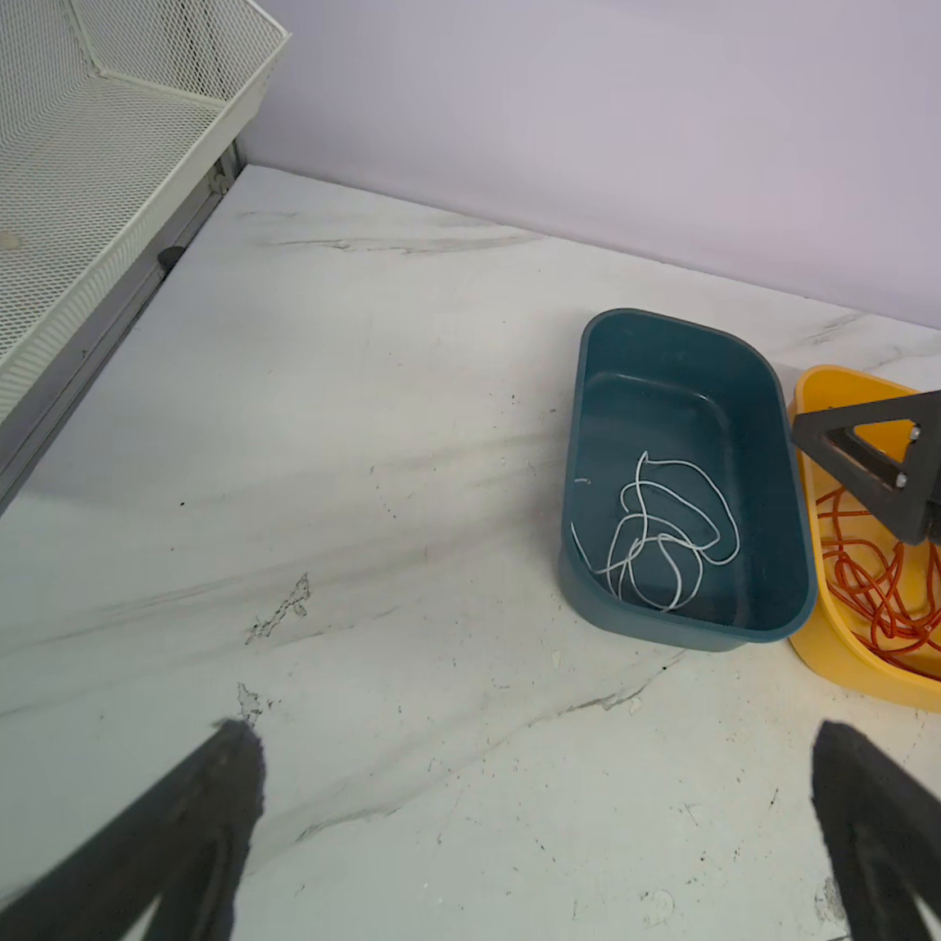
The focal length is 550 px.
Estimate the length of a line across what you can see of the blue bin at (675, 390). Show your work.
Real span ≈ 16.6 cm
Edge pixels: (567, 470), (800, 491)
Span in the image = √((800 - 567)² + (491 - 470)²) = 234 px
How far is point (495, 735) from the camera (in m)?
0.32
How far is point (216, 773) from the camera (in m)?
0.08
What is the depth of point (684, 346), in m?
0.47
